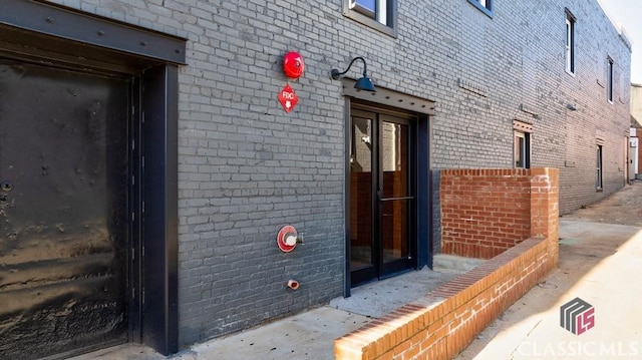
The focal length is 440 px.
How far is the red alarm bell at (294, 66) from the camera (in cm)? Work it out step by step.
Opposite edges: (292, 50), (292, 79)
Actual size ≈ 27.2 cm
Size in pixels = 79 - 50 = 29 px
Distance from the camera = focal length × actual size / size in pixels = 440 × 27.2 / 29 = 412.7 cm
